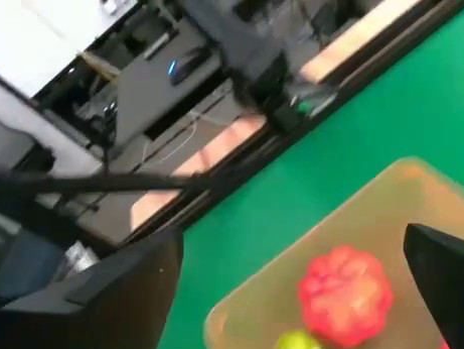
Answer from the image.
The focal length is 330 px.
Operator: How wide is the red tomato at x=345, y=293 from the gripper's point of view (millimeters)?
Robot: about 82 mm
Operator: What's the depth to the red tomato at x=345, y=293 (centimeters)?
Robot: about 26.9 cm
